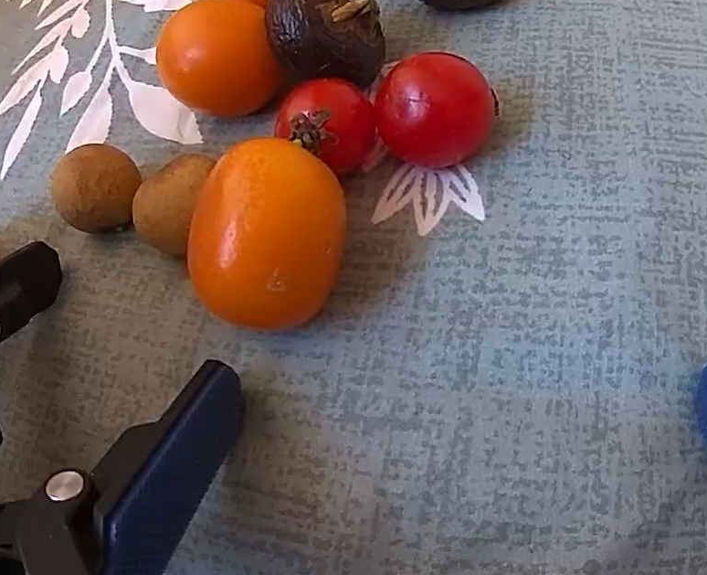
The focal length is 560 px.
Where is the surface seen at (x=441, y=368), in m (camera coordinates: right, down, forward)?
(0.018, 0.017, 0.115)

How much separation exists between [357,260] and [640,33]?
0.11 meters

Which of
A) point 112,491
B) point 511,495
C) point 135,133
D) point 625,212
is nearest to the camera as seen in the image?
point 112,491

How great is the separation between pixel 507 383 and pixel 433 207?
0.05 meters

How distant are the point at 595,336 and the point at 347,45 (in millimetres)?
94

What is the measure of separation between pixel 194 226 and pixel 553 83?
0.10 metres

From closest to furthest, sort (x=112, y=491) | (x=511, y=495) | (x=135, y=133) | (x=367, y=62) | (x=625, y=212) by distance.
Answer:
1. (x=112, y=491)
2. (x=511, y=495)
3. (x=625, y=212)
4. (x=367, y=62)
5. (x=135, y=133)

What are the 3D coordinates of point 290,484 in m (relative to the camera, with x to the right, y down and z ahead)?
(-0.014, 0.040, 0.110)

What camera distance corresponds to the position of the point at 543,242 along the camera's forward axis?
0.404 feet

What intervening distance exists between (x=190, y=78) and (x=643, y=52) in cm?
13.4

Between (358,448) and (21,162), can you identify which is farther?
(21,162)

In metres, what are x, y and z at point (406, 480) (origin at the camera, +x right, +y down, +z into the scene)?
(0.009, 0.038, 0.105)

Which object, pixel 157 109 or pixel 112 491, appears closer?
pixel 112 491

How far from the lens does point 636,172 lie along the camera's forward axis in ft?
0.41

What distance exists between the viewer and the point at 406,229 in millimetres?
134

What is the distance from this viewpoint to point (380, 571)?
98 mm

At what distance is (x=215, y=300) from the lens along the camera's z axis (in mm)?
113

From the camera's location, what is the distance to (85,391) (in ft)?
0.43

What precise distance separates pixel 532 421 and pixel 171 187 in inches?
3.81

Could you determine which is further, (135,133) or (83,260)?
(135,133)

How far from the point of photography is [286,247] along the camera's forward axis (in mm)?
107

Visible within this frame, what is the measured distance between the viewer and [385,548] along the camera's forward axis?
0.10 meters

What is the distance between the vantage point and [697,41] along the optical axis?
0.14 meters
